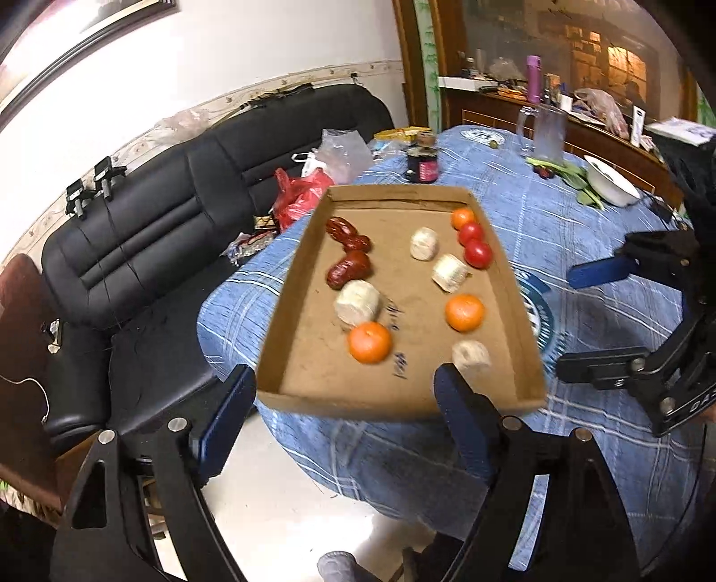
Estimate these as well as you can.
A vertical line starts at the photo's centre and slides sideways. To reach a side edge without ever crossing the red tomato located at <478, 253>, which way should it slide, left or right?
left
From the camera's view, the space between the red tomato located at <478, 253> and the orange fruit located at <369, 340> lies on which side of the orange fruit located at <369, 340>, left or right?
right
